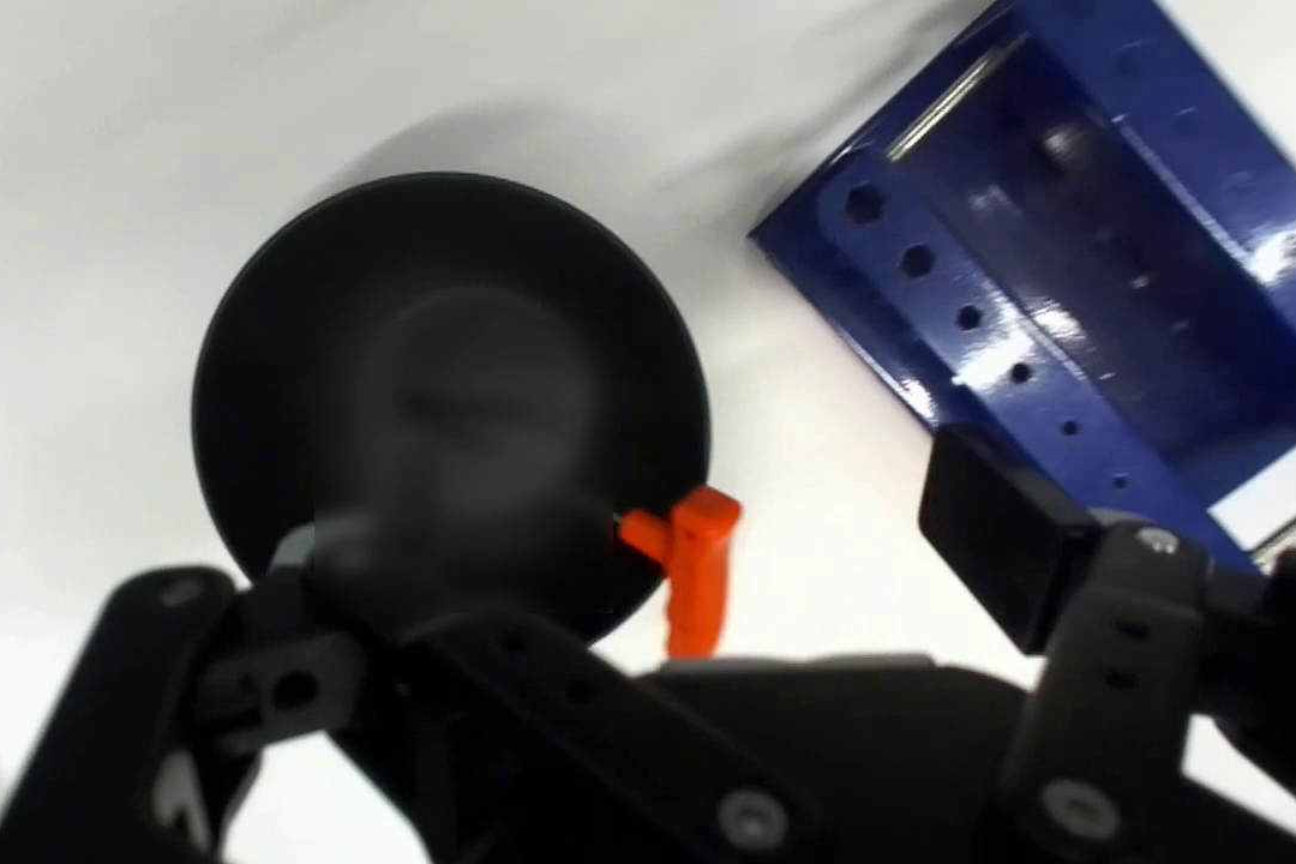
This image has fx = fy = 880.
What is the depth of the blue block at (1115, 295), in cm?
32.3
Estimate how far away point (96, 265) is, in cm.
39.7
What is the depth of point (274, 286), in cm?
33.6
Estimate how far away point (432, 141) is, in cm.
37.5
